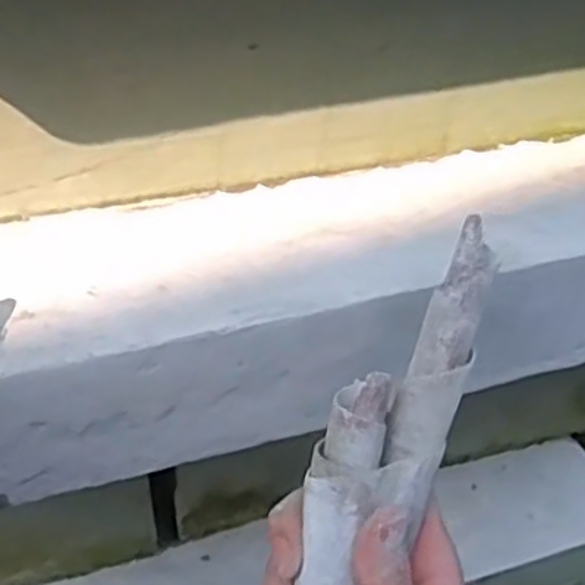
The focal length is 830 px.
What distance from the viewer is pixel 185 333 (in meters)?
0.322

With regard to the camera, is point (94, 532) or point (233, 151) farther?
point (94, 532)

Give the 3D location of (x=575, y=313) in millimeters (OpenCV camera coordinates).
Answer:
(134, 11, 406)

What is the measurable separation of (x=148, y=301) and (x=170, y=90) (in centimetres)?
9.4

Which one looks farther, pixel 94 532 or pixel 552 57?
pixel 94 532

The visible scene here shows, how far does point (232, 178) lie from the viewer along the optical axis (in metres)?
0.394

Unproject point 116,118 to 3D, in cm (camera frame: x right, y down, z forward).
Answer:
(-7.6, -7.4, 35.9)

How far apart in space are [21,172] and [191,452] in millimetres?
143

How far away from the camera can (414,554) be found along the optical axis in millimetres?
322

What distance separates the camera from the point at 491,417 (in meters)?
0.623

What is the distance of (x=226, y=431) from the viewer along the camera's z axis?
363 millimetres

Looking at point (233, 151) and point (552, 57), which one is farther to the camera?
point (552, 57)

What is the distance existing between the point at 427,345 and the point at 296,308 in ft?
0.182

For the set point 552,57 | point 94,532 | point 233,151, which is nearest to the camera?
point 233,151

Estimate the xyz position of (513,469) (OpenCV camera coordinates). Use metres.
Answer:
(0.167, 0.137, 0.638)

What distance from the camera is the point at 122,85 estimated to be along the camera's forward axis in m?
0.352

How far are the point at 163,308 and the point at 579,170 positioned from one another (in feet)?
0.763

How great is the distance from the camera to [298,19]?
359 millimetres

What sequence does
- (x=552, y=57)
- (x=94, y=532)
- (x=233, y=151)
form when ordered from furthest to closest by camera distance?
(x=94, y=532), (x=552, y=57), (x=233, y=151)

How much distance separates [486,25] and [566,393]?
0.331 meters

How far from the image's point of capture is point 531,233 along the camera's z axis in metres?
0.386

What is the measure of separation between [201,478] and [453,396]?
26.5 centimetres

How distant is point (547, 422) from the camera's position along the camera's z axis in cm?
64.7
